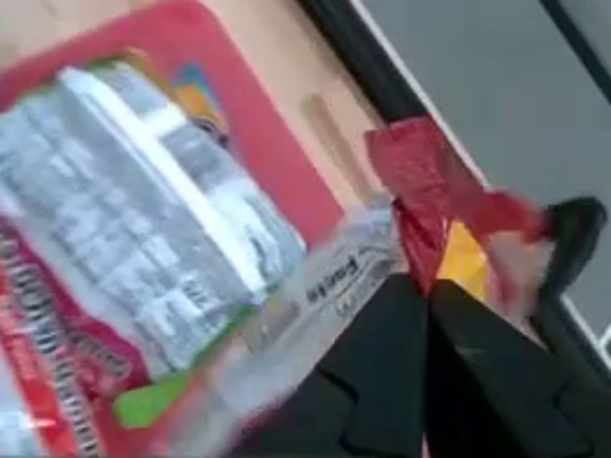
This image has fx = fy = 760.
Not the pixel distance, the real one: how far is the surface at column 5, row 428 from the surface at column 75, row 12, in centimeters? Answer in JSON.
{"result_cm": 23.1}

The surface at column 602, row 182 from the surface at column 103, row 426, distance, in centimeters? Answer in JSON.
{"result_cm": 185.8}

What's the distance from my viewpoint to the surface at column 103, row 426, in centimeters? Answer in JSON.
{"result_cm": 30.0}

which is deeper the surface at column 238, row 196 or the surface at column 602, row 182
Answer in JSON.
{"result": "surface at column 602, row 182"}

